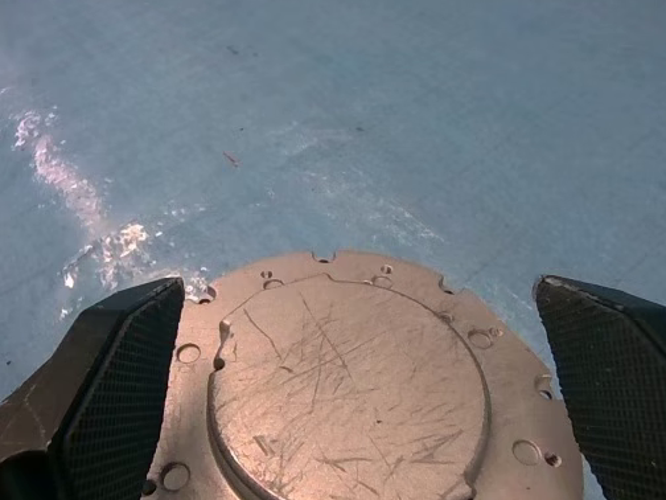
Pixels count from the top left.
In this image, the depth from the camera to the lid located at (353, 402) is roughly 9.2 cm.
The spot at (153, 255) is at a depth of 21.2 cm.
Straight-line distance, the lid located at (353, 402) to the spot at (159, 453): 3.5 cm.
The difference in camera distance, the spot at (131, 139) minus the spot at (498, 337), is 15.5 cm.
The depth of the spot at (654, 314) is 7.9 cm.
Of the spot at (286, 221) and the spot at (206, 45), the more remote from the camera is the spot at (206, 45).
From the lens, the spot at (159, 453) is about 9.0 cm away.
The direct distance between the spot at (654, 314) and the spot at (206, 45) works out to 30.0 cm.
